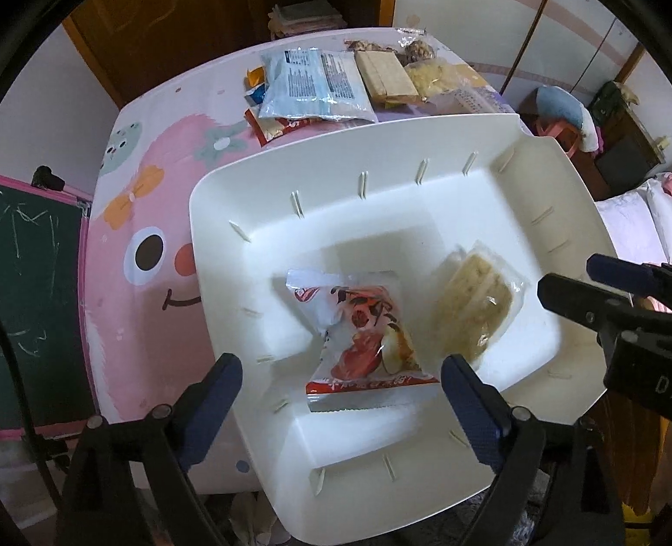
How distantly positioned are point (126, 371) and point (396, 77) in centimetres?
46.0

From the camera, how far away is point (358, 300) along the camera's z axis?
16.0 centimetres

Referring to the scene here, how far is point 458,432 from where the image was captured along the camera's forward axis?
0.581 ft

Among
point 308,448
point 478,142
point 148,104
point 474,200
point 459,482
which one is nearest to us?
point 459,482

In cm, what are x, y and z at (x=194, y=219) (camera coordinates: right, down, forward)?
(-8.7, -3.4, 14.7)

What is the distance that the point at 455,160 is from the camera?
0.23 meters

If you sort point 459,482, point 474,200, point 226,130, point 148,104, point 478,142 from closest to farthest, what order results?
point 459,482 → point 478,142 → point 474,200 → point 226,130 → point 148,104

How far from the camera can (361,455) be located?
0.18 metres

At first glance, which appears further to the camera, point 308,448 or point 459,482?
point 308,448

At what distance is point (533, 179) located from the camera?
0.693 ft

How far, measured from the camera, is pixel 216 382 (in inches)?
3.36

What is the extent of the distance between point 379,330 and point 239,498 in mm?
211

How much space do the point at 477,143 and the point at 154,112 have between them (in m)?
0.48

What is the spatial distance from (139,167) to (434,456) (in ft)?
1.53

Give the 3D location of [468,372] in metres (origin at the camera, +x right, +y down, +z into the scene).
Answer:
(0.052, 0.039, 0.091)

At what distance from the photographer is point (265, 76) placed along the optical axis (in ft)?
0.84

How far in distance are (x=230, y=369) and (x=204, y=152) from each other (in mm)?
279

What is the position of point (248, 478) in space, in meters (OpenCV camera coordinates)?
(-0.079, 0.181, 0.176)

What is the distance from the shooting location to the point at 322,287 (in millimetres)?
172

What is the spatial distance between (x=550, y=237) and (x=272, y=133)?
1.056ft

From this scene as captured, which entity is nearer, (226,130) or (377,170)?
(377,170)

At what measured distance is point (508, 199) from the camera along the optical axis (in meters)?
0.24

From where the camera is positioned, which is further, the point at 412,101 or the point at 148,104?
the point at 148,104
